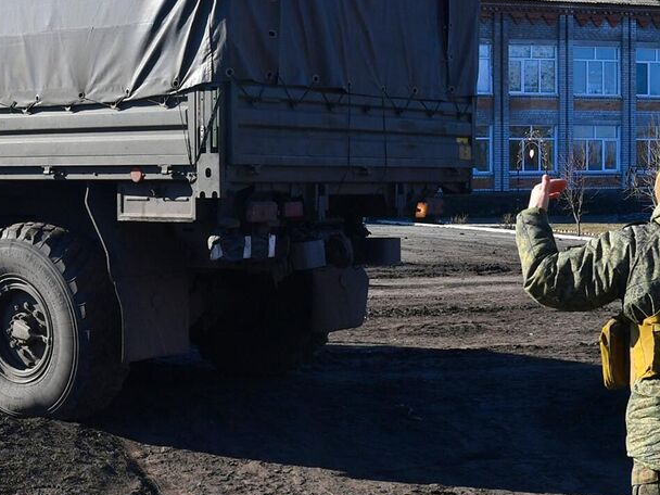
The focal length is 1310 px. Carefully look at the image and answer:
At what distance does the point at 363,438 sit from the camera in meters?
8.46

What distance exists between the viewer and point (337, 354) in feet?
38.6

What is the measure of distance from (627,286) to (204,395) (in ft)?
17.8

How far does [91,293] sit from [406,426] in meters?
2.31

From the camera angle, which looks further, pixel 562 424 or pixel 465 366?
pixel 465 366

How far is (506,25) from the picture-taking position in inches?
1784

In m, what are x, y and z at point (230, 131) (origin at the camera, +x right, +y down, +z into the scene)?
(-0.57, -0.66, 7.50)

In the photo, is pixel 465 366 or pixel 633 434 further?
pixel 465 366

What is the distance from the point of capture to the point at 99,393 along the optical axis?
27.0 feet

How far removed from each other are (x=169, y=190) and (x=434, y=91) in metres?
2.56

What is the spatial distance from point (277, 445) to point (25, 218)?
2.43 m

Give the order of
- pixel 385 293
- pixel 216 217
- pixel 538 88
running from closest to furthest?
1. pixel 216 217
2. pixel 385 293
3. pixel 538 88

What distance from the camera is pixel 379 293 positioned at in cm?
1739

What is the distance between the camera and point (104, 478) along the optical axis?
7.20 m

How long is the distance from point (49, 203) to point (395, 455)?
2.82 meters

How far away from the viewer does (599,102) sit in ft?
156

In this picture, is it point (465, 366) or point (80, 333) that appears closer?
point (80, 333)

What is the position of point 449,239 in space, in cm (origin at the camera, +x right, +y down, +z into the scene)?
(261, -17, 2904)

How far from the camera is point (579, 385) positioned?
1014 centimetres

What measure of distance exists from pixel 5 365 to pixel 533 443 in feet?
11.5

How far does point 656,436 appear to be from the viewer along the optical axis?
14.4 feet

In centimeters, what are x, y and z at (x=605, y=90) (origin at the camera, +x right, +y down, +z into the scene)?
(969, -553, 4753)

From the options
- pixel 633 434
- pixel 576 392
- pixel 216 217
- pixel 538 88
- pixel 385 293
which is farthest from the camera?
pixel 538 88
